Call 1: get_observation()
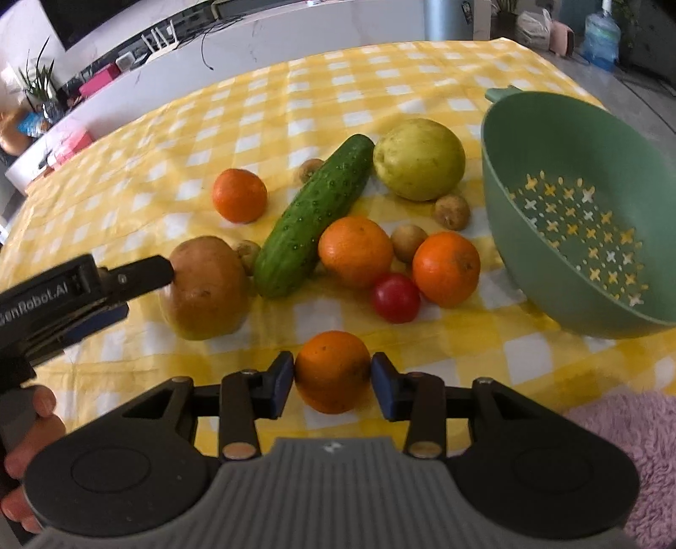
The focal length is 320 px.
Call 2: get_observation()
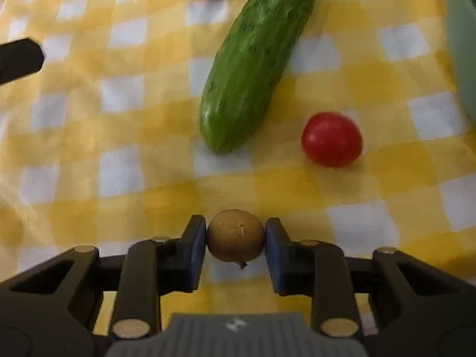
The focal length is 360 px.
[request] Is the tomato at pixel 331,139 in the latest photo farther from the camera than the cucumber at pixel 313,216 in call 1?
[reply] no
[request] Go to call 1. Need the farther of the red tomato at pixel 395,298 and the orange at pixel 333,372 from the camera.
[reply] the red tomato
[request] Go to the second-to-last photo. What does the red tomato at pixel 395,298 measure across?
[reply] ~1.2 in
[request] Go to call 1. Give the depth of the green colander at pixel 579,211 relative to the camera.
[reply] ~8.2 in
